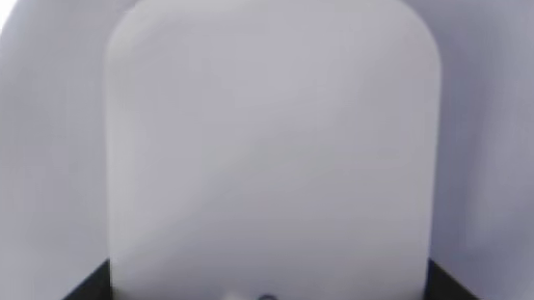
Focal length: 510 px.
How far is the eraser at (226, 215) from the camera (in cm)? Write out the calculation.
True size ≈ 6.1 cm
Endpoints: (108, 215), (431, 215)
Apparent size = 431 − 108 = 323 px
Depth = focal length × true size ÷ apparent size = 510 × 6.1 ÷ 323 = 9.6 cm
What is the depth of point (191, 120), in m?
0.092
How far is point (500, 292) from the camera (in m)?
0.122
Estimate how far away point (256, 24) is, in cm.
9.0
